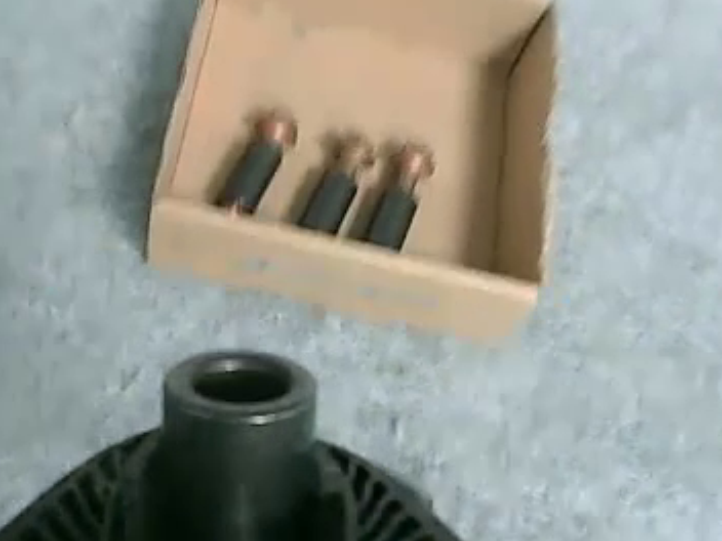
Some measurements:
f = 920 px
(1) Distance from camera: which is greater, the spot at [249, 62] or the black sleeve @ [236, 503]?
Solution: the spot at [249, 62]
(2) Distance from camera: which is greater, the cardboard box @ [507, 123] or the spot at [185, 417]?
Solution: the cardboard box @ [507, 123]
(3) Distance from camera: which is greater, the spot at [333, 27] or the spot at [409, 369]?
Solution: the spot at [333, 27]
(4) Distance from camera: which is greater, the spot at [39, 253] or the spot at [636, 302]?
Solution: the spot at [636, 302]
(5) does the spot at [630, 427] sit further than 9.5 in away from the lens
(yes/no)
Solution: yes
